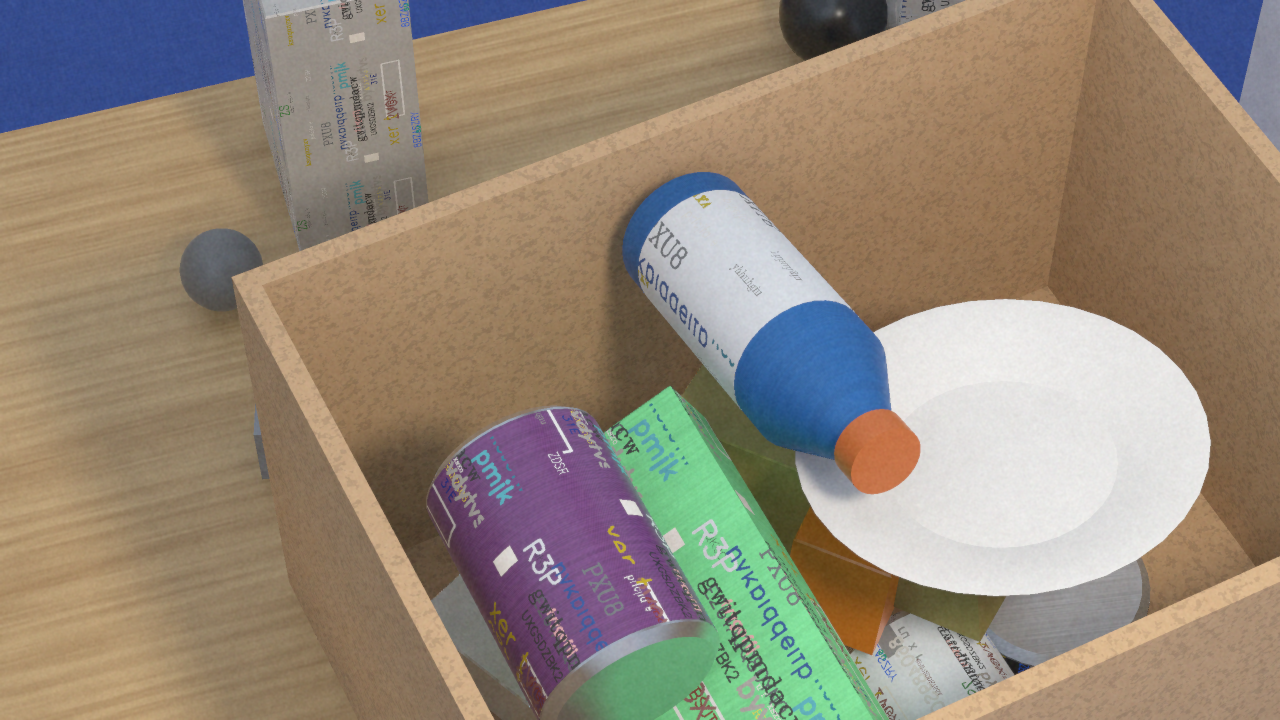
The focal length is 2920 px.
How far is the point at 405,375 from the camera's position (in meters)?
1.22

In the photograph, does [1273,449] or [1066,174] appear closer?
[1273,449]

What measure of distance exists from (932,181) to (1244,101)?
549 mm

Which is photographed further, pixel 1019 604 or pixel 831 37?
pixel 831 37

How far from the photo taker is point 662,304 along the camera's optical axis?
1179 millimetres

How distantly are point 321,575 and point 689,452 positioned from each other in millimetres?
173

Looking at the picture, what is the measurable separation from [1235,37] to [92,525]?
5.032 feet

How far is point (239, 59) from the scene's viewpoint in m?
2.59

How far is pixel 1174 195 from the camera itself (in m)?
1.25

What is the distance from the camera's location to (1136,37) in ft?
4.04

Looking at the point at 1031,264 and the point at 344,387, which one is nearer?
the point at 344,387

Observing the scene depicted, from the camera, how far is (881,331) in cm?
119.4

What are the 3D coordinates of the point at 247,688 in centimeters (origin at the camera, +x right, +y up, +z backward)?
(-17.2, -14.4, -128.1)

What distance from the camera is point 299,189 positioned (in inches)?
54.34

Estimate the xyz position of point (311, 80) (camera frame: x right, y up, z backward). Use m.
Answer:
(-0.149, 0.127, -1.325)

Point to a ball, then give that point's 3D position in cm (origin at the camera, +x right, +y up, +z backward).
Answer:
(216, 267), at (-19.9, 4.4, -137.7)

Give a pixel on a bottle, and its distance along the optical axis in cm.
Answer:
[769,328], 112.0 cm

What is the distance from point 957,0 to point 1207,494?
0.903 ft

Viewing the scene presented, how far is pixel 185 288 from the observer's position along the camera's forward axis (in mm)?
1390
